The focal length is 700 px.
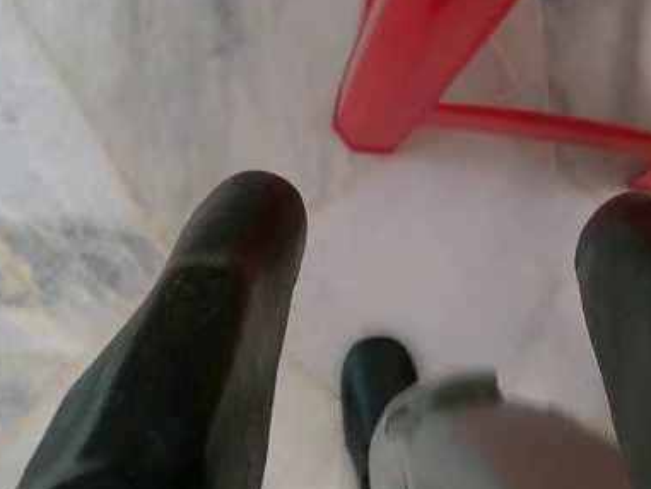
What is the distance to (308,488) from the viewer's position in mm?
624

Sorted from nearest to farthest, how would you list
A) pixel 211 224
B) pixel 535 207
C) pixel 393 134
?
pixel 211 224, pixel 393 134, pixel 535 207

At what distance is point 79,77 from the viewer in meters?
0.65

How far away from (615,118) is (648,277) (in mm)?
637

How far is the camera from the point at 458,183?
0.65 m

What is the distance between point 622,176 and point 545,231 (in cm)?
9.6

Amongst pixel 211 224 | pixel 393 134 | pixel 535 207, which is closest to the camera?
pixel 211 224

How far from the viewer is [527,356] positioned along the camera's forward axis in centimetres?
63.9

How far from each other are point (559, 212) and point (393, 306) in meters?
0.18

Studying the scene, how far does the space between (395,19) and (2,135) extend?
1.347 feet

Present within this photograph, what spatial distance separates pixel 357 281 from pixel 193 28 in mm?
282

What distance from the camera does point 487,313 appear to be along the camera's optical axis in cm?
64.0

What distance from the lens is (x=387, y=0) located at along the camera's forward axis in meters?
0.40

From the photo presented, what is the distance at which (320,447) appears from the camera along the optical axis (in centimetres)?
62.7

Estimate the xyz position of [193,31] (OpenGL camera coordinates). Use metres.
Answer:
(-0.123, 0.200, -0.650)

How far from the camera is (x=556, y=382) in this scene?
2.096 feet

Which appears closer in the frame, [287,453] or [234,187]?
[234,187]

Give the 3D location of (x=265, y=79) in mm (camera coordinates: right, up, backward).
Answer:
(-56, 155, -647)

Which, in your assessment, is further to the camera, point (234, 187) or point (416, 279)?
point (416, 279)

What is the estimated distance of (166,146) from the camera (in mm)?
642

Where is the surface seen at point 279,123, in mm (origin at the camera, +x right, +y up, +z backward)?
(-43, 112, -645)
